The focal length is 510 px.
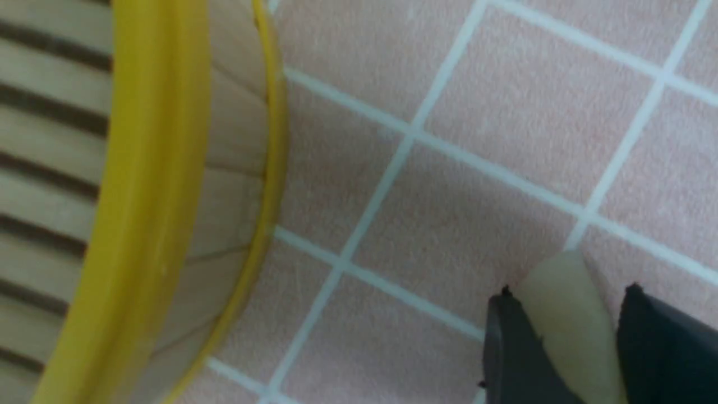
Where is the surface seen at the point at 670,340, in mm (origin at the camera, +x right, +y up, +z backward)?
(59, -26, -98)

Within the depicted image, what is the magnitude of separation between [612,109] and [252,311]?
4.19 inches

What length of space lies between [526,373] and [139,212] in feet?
0.21

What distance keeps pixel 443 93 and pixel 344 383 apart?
0.264 feet

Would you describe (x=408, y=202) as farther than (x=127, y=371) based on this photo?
Yes

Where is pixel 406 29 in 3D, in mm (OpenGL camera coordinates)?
(12, 46, -132)

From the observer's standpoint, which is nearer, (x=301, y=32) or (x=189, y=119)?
(x=189, y=119)

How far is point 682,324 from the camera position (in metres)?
0.10

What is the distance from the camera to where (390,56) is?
0.13 m

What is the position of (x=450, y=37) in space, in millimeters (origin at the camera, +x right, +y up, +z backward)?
(23, 44, -132)

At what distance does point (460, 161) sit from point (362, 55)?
1.49 inches

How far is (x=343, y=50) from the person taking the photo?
0.438 feet

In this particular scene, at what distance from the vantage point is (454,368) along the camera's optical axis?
0.13 meters

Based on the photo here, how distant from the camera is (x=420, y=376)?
0.438ft

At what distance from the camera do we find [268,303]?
135 millimetres

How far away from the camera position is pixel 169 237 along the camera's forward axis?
0.246 ft

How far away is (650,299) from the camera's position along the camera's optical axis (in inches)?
4.40

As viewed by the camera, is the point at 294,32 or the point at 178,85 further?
the point at 294,32

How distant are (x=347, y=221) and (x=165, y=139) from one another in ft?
0.22

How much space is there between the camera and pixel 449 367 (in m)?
0.13
